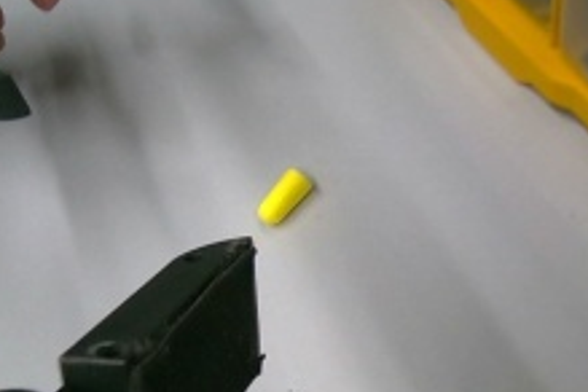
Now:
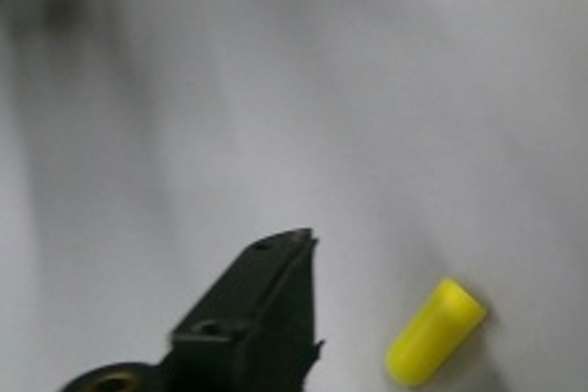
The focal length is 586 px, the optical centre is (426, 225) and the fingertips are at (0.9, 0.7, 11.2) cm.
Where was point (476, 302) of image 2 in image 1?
[308, 179]
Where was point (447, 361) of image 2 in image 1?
[291, 211]
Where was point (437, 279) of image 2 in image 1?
[287, 169]
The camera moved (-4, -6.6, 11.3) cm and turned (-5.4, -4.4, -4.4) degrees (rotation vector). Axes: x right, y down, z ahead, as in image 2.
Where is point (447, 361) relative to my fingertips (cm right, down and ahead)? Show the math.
Match in image 1: (291, 211)
Lens distortion: small
With the camera's turn undone = (291, 211) rotated by (5.4, 4.4, 4.4) degrees = (340, 148)
Parallax in y = 148 - 361 = -213 px
Pixels from centre = 148 - 225 = -77 px
Depth = (focal length * move down - pixels from centre * move ahead) / parallax = (586 * (-6.6) - (-77) * 11.3) / (-213) = (-3867.6 - (-870.1)) / (-213) = -2997.5 / (-213) = 14.1 cm
Right of the camera = (x - centre x) * depth / focal length = (447 - 426) * 14.1 / 586 = 0.5 cm
Down from the camera = (y - centre y) * depth / focal length = (361 - 225) * 14.1 / 586 = 3.3 cm
From the fingertips = (right, down, depth) - fingertips = (0.5, 3.3, 14.1) - (0.9, 0.7, 11.2) = (-0.4, 2.6, 2.9) cm
Is that point where the fingertips would close? no
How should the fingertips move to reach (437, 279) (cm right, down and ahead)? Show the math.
Match in image 1: (287, 169)
Lens distortion: small
With the camera's turn undone = (287, 169) rotated by (5.4, 4.4, 4.4) degrees = (339, 105)
Parallax in y = 105 - 279 = -174 px
Pixels from centre = 105 - 225 = -120 px
Depth = (focal length * move down - pixels from centre * move ahead) / parallax = (586 * (-6.6) - (-120) * 11.3) / (-174) = (-3867.6 - (-1356)) / (-174) = -2511.6 / (-174) = 14.4 cm
Right of the camera = (x - centre x) * depth / focal length = (437 - 426) * 14.4 / 586 = 0.3 cm
Down from the camera = (y - centre y) * depth / focal length = (279 - 225) * 14.4 / 586 = 1.3 cm
From the fingertips = (right, down, depth) - fingertips = (0.3, 1.3, 14.4) - (0.9, 0.7, 11.2) = (-0.6, 0.6, 3.2) cm
Is that point where the fingertips would close? no
